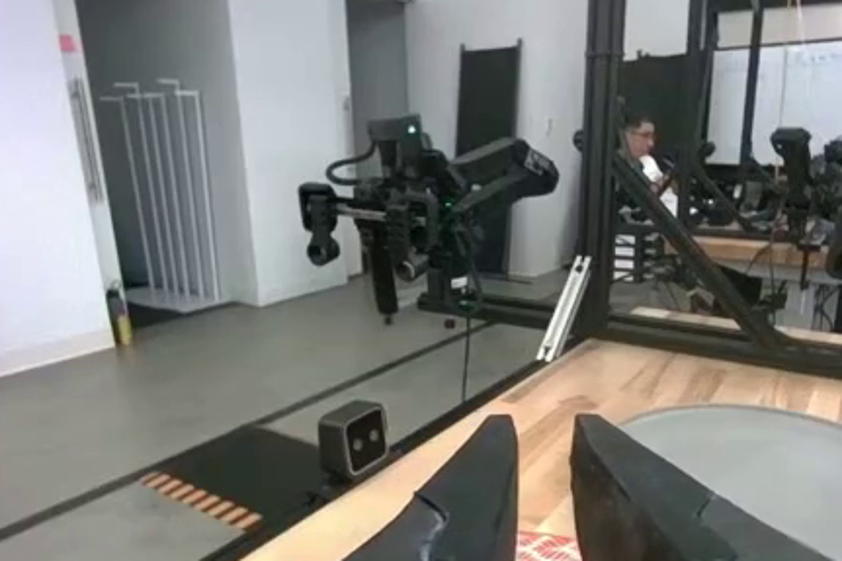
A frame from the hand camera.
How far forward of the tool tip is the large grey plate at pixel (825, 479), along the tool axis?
~12.4in
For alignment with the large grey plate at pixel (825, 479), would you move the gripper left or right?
right
